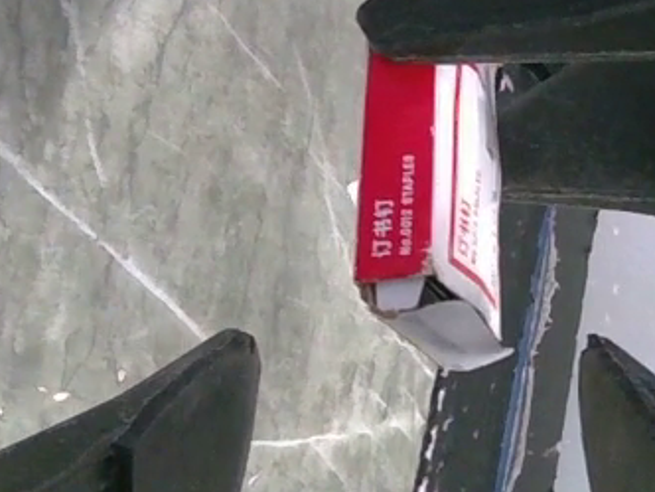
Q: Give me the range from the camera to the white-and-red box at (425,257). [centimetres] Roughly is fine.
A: 14
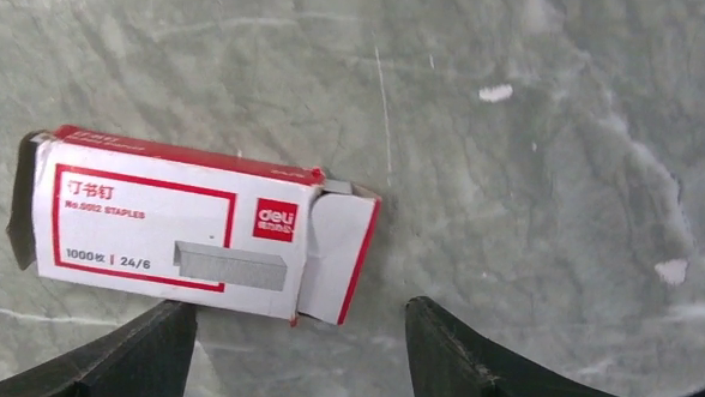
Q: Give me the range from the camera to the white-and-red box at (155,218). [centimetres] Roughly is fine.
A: 13
